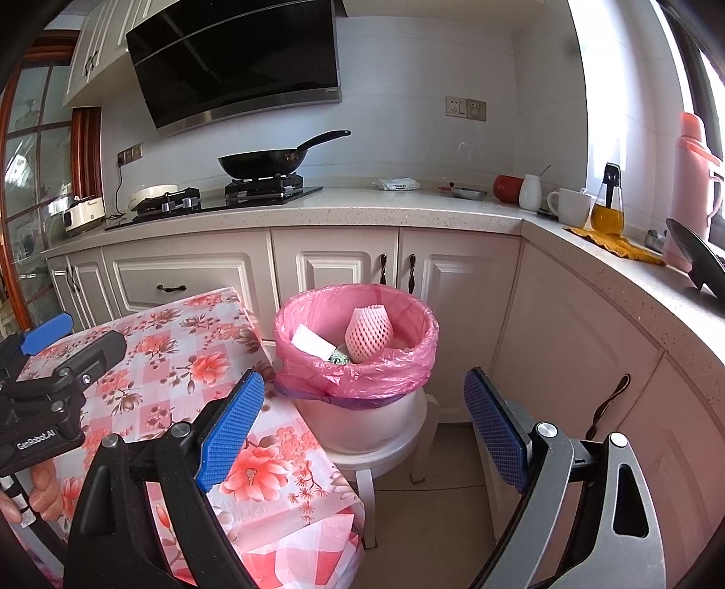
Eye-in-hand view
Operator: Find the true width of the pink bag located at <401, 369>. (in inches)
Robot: Roughly 8.3 inches
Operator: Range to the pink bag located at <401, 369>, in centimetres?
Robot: Roughly 32.5 centimetres
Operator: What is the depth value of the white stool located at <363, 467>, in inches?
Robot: Roughly 16.5 inches
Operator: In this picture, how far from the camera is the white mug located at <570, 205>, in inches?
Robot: Roughly 20.3 inches
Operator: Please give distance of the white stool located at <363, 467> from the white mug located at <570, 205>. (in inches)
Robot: Roughly 28.5 inches
